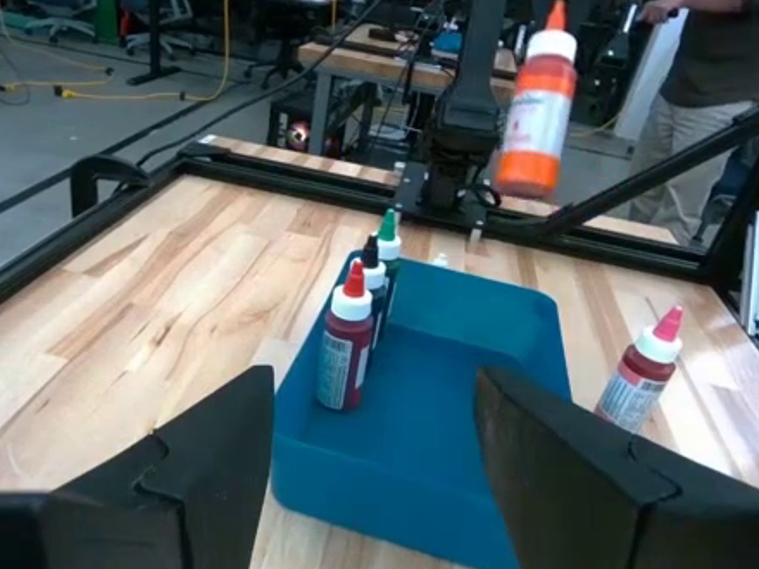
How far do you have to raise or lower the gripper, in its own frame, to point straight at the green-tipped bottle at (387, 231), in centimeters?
Move 5.5 centimeters down.
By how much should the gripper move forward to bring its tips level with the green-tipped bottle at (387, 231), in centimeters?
Around 36.1 centimeters forward.
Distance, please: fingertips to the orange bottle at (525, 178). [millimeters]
I'd put it at 261 millimeters.
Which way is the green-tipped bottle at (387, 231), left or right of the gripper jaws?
Should be right.
